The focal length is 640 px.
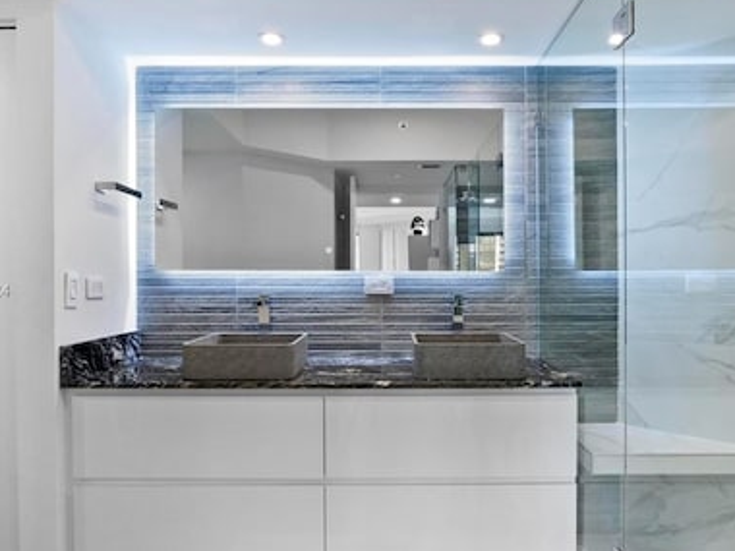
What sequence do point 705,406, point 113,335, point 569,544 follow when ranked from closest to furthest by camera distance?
1. point 705,406
2. point 569,544
3. point 113,335

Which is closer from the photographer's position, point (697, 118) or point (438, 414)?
point (697, 118)

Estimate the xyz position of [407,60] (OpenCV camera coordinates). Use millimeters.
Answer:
(184, -976, 2930)

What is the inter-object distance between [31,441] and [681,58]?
91.9 inches

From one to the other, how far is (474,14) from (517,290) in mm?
1221

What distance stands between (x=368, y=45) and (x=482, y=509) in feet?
6.21

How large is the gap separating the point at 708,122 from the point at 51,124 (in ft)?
6.65

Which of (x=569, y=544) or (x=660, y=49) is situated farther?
(x=569, y=544)

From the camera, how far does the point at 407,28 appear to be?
98.7 inches

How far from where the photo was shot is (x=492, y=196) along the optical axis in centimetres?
297

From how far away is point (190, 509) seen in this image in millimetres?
2210

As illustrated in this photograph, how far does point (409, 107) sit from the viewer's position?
2.98m

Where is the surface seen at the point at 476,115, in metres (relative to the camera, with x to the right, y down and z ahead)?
(0.51, -0.75, 2.98)

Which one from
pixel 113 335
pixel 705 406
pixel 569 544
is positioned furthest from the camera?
pixel 113 335

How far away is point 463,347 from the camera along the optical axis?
224cm

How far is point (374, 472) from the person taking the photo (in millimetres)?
2203

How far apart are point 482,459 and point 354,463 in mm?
444

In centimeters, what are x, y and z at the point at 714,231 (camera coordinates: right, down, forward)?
(84, -11, 153)

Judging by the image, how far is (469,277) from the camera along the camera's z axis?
2.95 metres

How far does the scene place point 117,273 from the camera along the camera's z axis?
276 centimetres

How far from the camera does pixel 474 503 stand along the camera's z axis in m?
2.19

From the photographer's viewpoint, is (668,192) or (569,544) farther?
(569,544)

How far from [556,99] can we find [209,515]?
2.09 meters
